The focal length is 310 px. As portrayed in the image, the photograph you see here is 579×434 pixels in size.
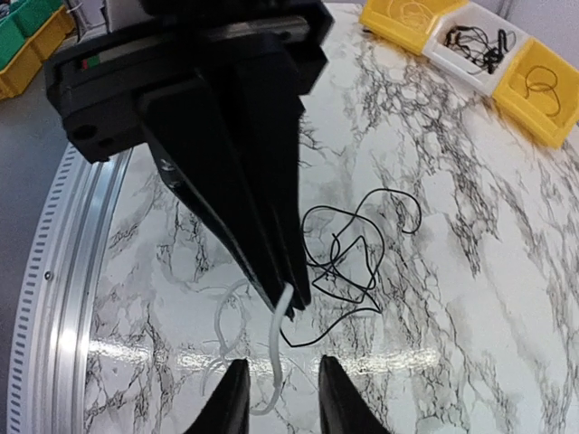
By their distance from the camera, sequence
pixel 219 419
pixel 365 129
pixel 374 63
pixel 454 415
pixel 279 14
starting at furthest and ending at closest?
pixel 374 63 > pixel 365 129 > pixel 454 415 > pixel 279 14 > pixel 219 419

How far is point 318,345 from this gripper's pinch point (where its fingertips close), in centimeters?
16.7

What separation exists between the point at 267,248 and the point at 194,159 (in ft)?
0.11

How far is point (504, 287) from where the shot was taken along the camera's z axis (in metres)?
0.25

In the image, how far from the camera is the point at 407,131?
34.8 centimetres

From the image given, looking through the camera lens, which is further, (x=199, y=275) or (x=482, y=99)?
(x=482, y=99)

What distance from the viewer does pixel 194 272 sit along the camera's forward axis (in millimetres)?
283

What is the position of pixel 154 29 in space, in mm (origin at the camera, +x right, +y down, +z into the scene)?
(-39, -56, 77)

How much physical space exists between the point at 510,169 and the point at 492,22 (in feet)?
0.93

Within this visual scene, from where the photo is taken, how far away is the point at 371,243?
0.29 meters

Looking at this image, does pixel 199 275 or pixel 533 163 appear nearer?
pixel 199 275

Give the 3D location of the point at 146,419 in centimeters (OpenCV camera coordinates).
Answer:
(-12.2, 18.4, 21.9)

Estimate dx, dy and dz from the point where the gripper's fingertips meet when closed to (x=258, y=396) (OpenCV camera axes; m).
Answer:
(-0.021, 0.099, 0.136)

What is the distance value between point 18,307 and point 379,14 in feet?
2.23

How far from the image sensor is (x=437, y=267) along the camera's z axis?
271 millimetres

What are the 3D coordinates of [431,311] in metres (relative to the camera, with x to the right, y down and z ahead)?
(0.136, 0.088, 0.252)

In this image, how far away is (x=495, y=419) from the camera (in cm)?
19.6

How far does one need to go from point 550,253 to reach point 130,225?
475 mm

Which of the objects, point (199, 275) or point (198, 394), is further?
point (199, 275)

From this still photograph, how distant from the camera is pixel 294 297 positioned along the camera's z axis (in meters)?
0.10

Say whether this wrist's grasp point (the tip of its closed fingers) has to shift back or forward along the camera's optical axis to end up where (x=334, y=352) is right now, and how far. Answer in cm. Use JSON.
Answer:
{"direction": "forward", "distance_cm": 15.0}

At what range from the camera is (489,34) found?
394mm

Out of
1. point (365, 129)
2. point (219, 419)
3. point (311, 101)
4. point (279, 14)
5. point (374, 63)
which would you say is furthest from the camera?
point (374, 63)

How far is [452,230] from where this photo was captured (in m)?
0.29

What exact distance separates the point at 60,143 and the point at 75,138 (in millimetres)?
429

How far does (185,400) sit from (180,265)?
12.7cm

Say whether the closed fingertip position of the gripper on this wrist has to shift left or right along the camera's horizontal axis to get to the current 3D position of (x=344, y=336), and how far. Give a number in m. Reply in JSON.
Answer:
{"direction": "right", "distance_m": 0.052}
